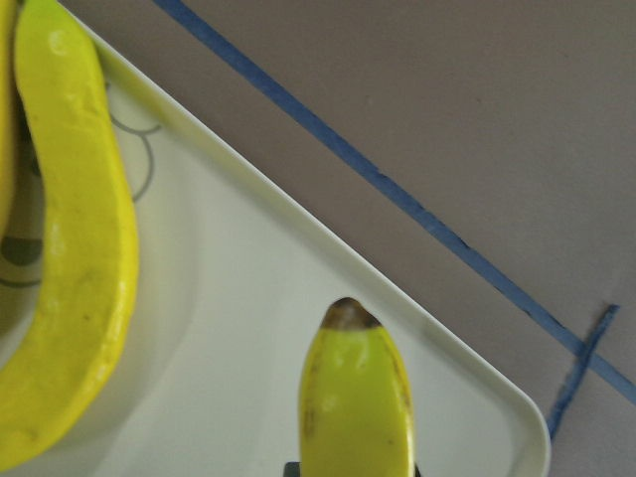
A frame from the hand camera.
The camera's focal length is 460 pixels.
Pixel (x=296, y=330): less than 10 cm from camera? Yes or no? No
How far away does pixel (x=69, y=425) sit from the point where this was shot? The camera sees pixel (x=69, y=425) at a depth of 17.2 cm.
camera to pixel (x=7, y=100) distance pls Looking through the camera, pixel (x=7, y=100) is about 18.3 cm away.
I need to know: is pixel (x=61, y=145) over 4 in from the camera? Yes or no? Yes
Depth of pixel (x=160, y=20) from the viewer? The z-distance from the camera to pixel (x=160, y=20) is 22.8 cm.
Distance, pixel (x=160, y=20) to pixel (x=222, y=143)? The segment joining pixel (x=160, y=20) and pixel (x=222, y=143) has a length of 7.0 cm.
